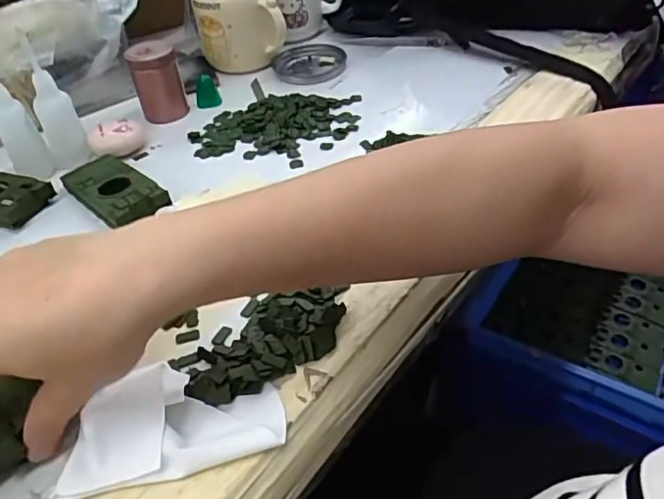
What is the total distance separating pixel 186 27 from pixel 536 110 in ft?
1.397

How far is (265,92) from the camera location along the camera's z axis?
56.0 centimetres

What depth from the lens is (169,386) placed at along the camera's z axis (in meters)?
0.294

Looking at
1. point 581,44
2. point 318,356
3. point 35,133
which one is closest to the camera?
point 318,356

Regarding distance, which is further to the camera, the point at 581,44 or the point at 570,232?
the point at 581,44

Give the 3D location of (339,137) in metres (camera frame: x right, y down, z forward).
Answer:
(0.007, -0.098, 0.491)

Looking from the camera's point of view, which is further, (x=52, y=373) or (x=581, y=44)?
(x=581, y=44)

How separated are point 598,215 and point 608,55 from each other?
1.177 ft

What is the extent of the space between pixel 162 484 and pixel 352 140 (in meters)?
0.313

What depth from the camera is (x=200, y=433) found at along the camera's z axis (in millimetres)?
284

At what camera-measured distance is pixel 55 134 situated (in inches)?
18.92

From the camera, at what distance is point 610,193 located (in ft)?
0.885

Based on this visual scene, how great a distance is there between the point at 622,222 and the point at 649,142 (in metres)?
0.039

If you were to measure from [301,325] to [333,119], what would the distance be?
0.251 m

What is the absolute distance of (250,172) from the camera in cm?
47.9

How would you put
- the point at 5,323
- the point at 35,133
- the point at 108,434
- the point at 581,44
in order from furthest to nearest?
the point at 581,44 > the point at 35,133 > the point at 108,434 > the point at 5,323

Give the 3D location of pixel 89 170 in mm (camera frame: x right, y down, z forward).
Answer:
(-201, -65, 460)

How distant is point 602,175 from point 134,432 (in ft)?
0.857

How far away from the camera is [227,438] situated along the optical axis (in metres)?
0.276

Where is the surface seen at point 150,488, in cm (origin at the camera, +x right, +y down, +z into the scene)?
(-8.7, 11.5, 26.7)

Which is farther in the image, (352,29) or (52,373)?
(352,29)

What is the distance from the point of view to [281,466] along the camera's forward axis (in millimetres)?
278

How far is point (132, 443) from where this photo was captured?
27.4cm
